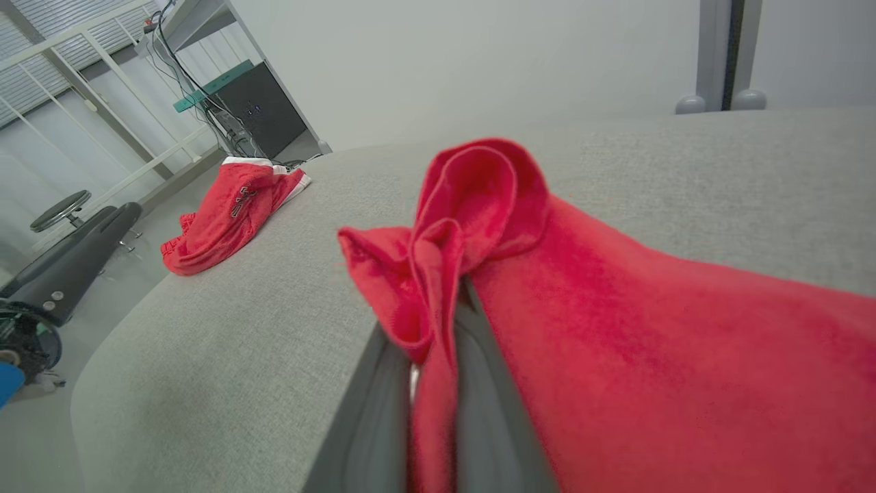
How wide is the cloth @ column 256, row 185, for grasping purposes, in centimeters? 8.1 cm
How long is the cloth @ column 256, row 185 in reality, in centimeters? 18.5 cm
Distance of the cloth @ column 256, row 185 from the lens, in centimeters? 42.6 cm
